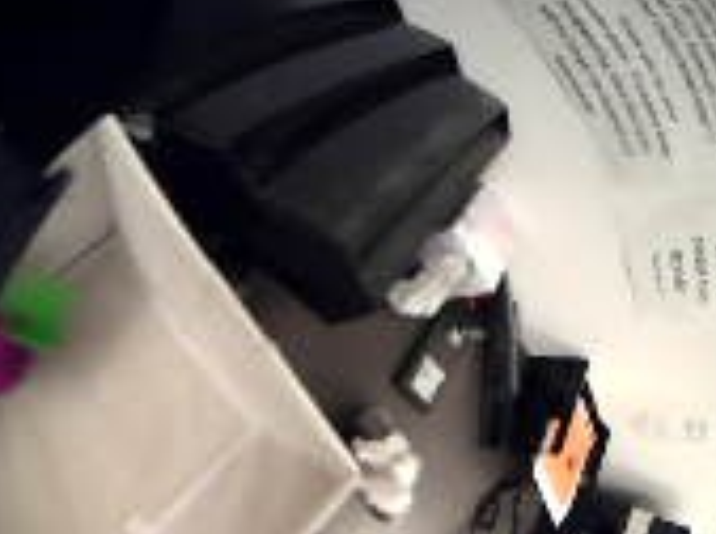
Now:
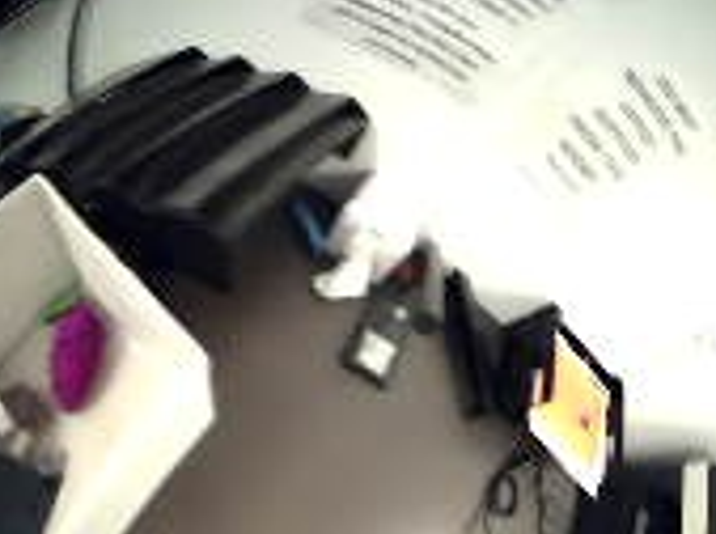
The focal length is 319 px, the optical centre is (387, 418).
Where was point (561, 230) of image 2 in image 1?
[626, 310]
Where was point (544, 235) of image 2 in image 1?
[609, 307]
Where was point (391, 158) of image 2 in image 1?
[514, 182]
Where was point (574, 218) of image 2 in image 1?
[643, 306]
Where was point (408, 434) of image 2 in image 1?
[432, 453]
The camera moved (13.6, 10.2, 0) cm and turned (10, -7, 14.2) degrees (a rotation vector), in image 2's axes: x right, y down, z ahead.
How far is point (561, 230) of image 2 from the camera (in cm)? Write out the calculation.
Match in image 1: (626, 310)
Lens distortion: too large to triangulate
Depth: about 45.6 cm
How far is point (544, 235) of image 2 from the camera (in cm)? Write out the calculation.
Match in image 1: (609, 307)
Lens distortion: too large to triangulate
Depth: about 47.8 cm
